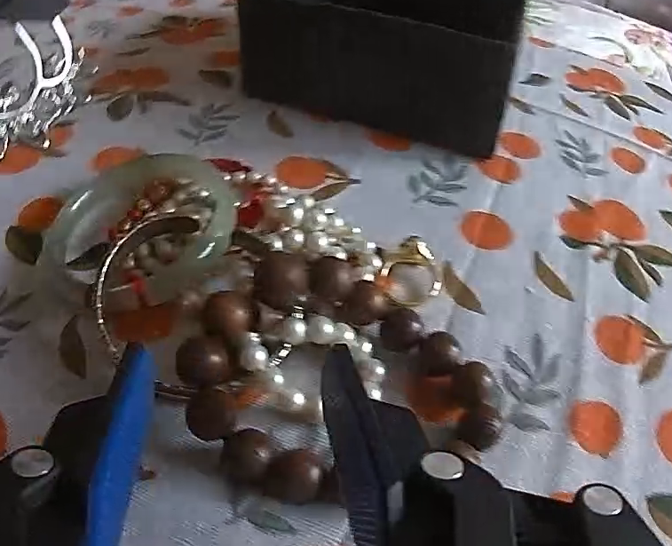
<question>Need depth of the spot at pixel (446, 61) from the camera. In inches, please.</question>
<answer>8.1 in</answer>
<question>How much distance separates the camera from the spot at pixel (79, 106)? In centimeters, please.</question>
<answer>24.9 cm</answer>
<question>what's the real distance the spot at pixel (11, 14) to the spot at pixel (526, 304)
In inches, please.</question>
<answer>7.2 in</answer>
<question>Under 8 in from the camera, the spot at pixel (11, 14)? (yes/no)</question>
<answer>Yes</answer>
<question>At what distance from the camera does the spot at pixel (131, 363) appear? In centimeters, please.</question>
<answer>10.4 cm</answer>
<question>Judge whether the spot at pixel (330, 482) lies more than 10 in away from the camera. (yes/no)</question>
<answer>No</answer>
